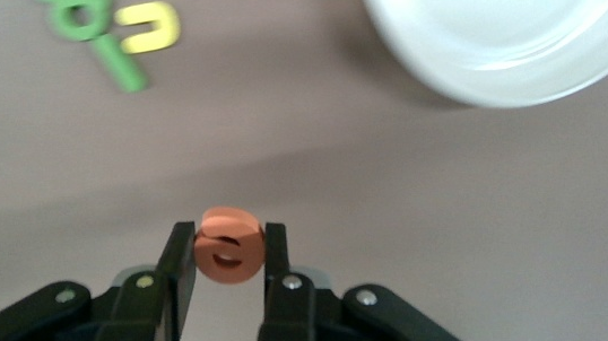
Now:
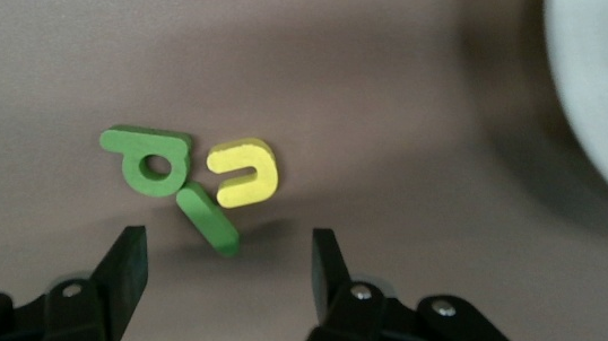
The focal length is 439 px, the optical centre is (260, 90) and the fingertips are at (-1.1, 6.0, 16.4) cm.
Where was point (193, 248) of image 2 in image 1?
[103, 87]
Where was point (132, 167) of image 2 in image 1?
[59, 14]
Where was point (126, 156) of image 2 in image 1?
[55, 4]
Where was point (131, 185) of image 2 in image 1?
[58, 28]
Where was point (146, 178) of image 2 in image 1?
[70, 25]
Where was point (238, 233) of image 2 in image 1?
[139, 77]
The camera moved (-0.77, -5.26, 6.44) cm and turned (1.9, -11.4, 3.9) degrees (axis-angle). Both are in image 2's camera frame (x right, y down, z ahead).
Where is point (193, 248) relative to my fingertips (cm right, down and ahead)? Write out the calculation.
Match in image 1: (103, 87)
Lens distortion: small
Corrected for the turn = (103, 87) rotated by (-1.9, 11.4, -3.9) degrees = (197, 109)
Parallax in y = 109 - 248 = -139 px
Pixels from centre = 109 - 90 = 19 px
Depth = (focal length × move down - pixels from centre × move ahead) / parallax = (439 × (-5.26) - 19 × 6.44) / (-139) = (-2309.14 - 122.36) / (-139) = -2431.5 / (-139) = 17.5 cm
Right of the camera = (x - centre x) × depth / focal length = (193 - 260) × 17.5 / 439 = -2.7 cm
Down from the camera = (y - centre y) × depth / focal length = (248 - 90) × 17.5 / 439 = 6.3 cm
From the fingertips = (right, down, depth) - fingertips = (-2.7, 6.3, 17.5) - (-1.1, 6.0, 16.4) = (-1.6, 0.3, 1.1) cm
If I closed now, would that point be between the fingertips? maybe
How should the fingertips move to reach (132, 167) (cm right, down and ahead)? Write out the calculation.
Match in image 1: (59, 14)
Lens distortion: small
Corrected for the turn = (59, 14) rotated by (-1.9, 11.4, -3.9) degrees = (154, 43)
Parallax in y = 43 - 167 = -124 px
Pixels from centre = 43 - 90 = -47 px
Depth = (focal length × move down - pixels from centre × move ahead) / parallax = (439 × (-5.26) - (-47) × 6.44) / (-124) = (-2309.14 - (-302.68)) / (-124) = -2006.46 / (-124) = 16.2 cm
Right of the camera = (x - centre x) × depth / focal length = (132 - 260) × 16.2 / 439 = -4.7 cm
Down from the camera = (y - centre y) × depth / focal length = (167 - 90) × 16.2 / 439 = 2.8 cm
From the fingertips = (right, down, depth) - fingertips = (-4.7, 2.8, 16.2) - (-1.1, 6.0, 16.4) = (-3.6, -3.2, -0.2) cm
If I closed now, would that point be between the fingertips? no
